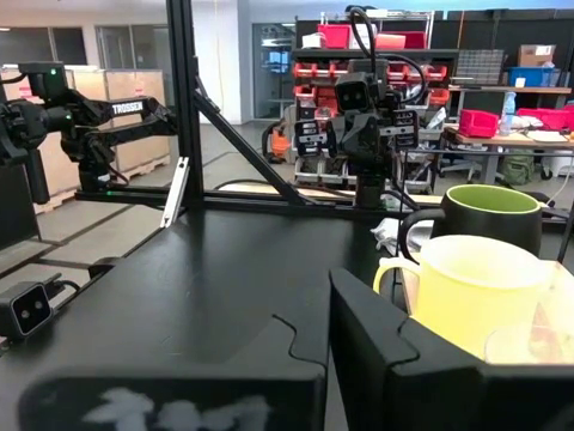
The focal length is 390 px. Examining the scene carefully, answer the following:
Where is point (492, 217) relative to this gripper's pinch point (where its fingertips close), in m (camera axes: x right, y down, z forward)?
(0.168, -0.017, 0.227)

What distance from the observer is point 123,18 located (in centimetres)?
396.0

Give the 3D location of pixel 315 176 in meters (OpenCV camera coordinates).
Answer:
(0.155, -0.215, 2.145)

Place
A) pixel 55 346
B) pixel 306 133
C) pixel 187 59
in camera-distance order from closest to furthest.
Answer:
pixel 55 346 < pixel 306 133 < pixel 187 59

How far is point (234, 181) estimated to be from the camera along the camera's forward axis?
0.889 meters

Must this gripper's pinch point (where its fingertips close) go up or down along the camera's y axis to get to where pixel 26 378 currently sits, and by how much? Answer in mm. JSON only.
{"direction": "down", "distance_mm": 131}

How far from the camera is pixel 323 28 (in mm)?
2070

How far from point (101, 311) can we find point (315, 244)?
1.040 feet

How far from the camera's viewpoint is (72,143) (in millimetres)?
763

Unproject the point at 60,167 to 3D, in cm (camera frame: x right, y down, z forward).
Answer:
(-161.3, -34.5, 273.6)

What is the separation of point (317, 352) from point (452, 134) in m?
2.260

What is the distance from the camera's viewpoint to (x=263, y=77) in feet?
14.489

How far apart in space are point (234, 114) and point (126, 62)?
1251mm

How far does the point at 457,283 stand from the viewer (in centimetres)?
26.2

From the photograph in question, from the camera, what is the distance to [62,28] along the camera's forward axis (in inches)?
146.91

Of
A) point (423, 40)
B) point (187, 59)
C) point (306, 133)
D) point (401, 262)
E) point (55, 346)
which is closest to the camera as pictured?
point (401, 262)

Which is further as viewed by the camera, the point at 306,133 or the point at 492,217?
the point at 306,133

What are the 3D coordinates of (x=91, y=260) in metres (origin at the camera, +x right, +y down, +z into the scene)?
(-1.073, 0.246, 2.111)

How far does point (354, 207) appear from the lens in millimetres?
721

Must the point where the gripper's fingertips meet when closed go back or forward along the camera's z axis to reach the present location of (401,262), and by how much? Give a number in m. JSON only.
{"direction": "forward", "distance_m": 0.203}

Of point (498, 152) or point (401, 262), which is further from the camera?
point (498, 152)

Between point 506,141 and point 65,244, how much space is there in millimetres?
2488

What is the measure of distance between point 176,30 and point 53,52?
12.632 ft

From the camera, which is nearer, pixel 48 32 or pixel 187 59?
pixel 187 59

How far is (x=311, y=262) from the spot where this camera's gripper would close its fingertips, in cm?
45.4

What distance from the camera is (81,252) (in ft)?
7.223

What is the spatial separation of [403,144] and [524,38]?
375.1 cm
